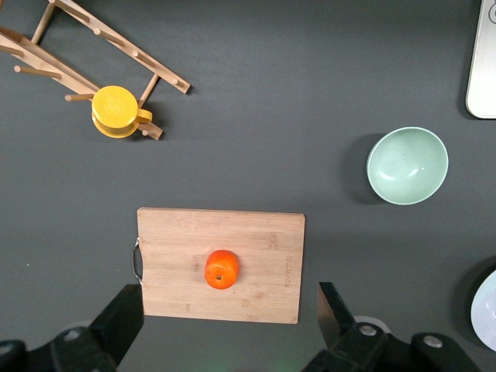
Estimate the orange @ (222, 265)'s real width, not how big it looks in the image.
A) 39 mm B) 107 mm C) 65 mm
C) 65 mm
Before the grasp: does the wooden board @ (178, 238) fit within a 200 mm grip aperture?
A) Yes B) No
B) No
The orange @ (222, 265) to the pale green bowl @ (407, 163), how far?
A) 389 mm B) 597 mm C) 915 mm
A) 389 mm
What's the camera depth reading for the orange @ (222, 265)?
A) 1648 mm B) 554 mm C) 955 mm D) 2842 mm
B) 554 mm
